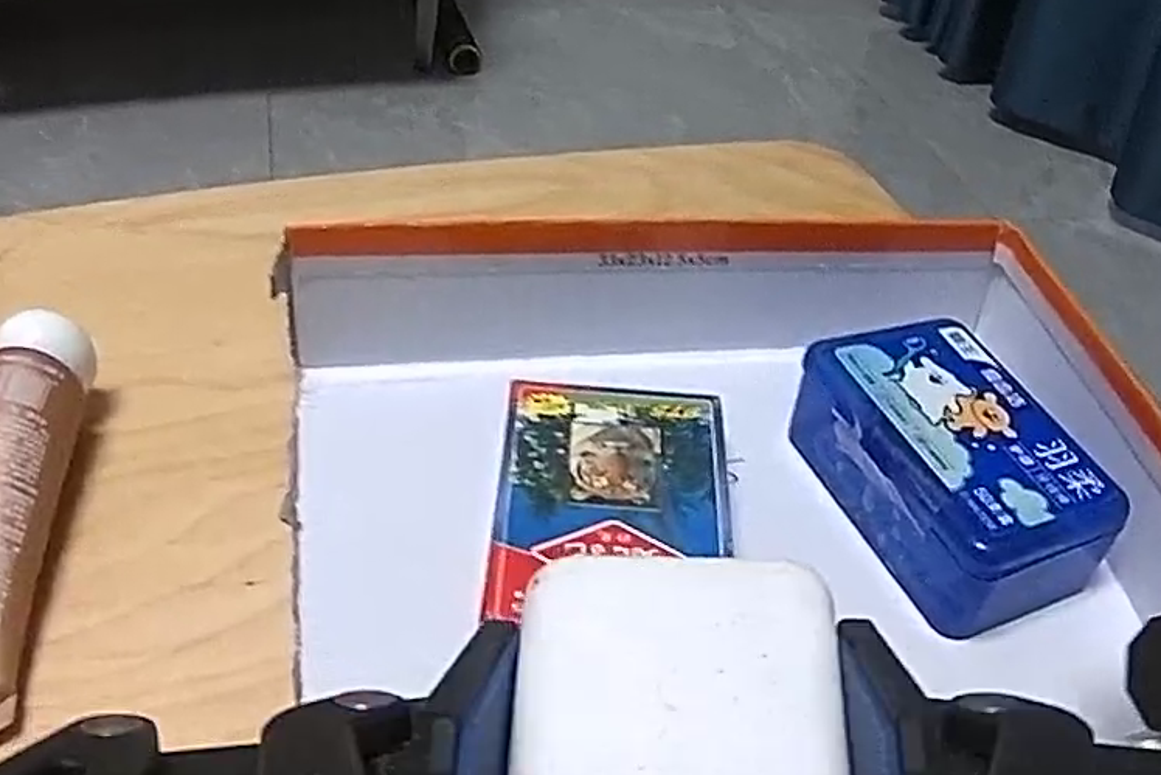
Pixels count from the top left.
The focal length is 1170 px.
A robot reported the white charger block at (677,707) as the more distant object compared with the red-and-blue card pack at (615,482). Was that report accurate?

No.

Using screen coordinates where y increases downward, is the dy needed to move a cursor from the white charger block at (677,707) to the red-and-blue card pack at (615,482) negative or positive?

Negative.

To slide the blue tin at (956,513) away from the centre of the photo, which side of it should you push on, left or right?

Left.

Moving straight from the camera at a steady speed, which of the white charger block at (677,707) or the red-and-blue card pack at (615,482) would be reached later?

The red-and-blue card pack.

